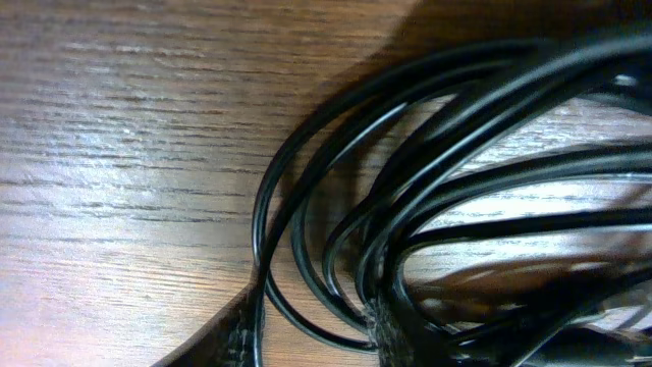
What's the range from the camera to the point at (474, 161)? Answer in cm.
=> 7.1 cm.
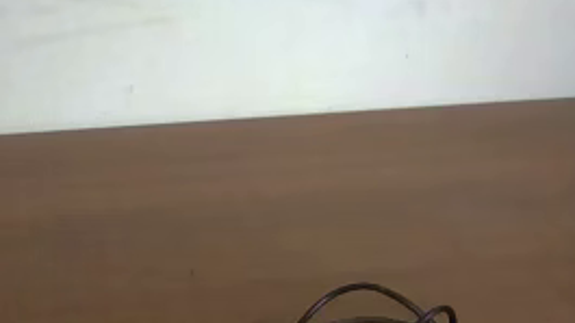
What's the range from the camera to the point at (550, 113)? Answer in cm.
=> 75.4 cm.
